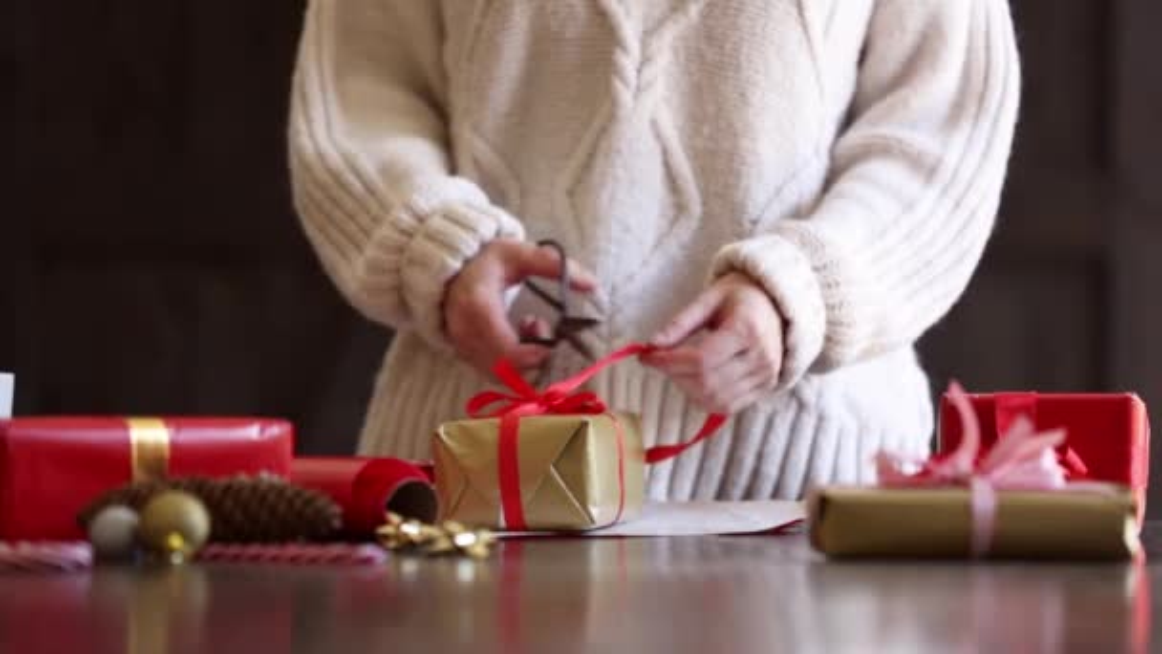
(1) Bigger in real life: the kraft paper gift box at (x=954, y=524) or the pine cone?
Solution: kraft paper gift box
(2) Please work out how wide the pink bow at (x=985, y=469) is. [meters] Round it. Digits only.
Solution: 0.1
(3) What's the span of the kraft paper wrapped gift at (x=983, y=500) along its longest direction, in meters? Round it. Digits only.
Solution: 0.2
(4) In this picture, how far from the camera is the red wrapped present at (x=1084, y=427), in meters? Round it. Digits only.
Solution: 2.0
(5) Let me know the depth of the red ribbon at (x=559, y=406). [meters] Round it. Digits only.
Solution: 2.0
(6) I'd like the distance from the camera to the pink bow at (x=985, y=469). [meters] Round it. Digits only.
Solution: 1.7
